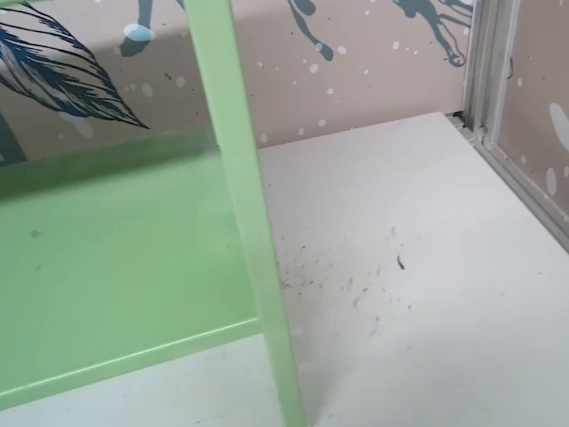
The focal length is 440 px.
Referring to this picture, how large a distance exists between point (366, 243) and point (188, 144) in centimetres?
18.4

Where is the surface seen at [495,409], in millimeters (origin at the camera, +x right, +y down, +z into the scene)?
(143, 123, 284)

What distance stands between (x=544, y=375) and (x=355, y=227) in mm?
202

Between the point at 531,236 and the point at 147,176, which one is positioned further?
the point at 531,236

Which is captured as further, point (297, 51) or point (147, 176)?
point (297, 51)

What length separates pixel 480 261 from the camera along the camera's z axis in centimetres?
37.4

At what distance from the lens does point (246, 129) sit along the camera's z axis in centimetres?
14.9

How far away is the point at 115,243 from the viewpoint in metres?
0.268

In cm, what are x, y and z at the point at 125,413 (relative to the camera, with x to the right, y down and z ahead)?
(-11.2, 13.3, 32.8)

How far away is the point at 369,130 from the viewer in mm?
557

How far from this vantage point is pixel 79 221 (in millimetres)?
287

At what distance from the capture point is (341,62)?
0.534 m

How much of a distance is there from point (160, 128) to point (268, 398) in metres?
0.353

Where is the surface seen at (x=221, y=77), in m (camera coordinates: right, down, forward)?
(-0.019, -0.039, 0.137)

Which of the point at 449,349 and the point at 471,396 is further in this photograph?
the point at 449,349

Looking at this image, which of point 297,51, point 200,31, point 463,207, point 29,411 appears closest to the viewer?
point 200,31

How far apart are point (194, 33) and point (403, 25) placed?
0.454 meters

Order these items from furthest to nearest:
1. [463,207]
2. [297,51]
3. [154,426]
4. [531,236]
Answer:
1. [297,51]
2. [463,207]
3. [531,236]
4. [154,426]

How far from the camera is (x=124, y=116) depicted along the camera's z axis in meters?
0.541

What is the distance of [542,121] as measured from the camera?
464mm

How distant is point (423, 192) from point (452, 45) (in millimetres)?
207

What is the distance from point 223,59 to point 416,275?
0.293 meters

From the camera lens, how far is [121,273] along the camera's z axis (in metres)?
0.251
